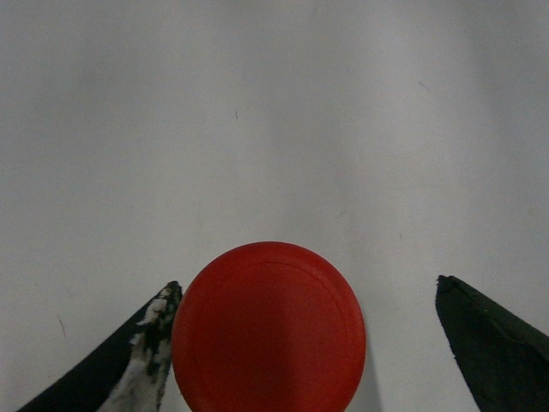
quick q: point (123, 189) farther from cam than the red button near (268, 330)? yes
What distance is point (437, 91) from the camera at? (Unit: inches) About 6.8 in.
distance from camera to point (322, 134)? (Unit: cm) About 16.3 cm.
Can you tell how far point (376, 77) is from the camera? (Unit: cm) I'd estimate 17.5 cm.
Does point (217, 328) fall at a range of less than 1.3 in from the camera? no
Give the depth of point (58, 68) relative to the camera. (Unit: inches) Depth: 6.8 in.
